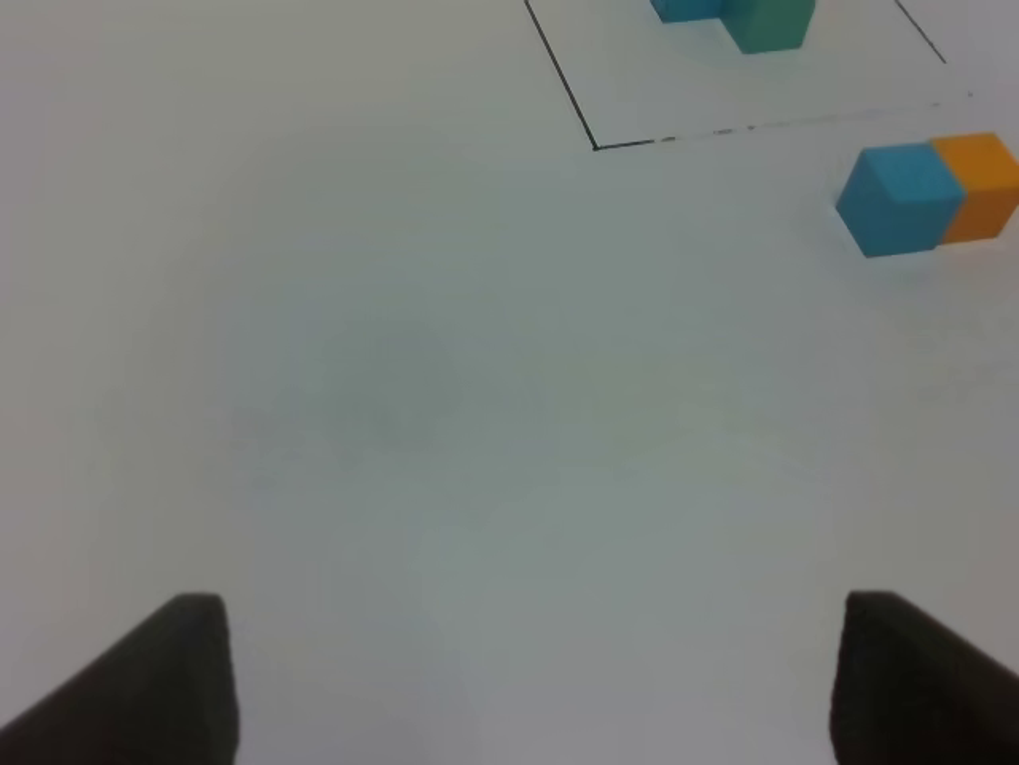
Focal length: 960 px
<question>With the camera held level facing north, which way from centre lies the blue block located at x=900, y=203, east or west?</question>
<answer>east</answer>
<question>If I'm looking into the lens and want the orange block located at x=981, y=163 moved next to the teal-green cube located at x=761, y=24, do I move it to my left or right?</question>
<answer>right</answer>
<question>If something struck the teal-green cube located at x=761, y=24 on its left as seen in the photo, would the teal-green cube located at x=761, y=24 move toward the middle or the edge of the frame?</question>
<answer>the edge</answer>
<question>As a diptych made by cutting this image in two, which panel omits the blue block located at x=900, y=203, left or right?</question>
<answer>left</answer>
<question>Scanning this photo from bottom to top, which of the orange block located at x=981, y=163 or the teal-green cube located at x=761, y=24 do you reach last?</question>
<answer>the teal-green cube</answer>
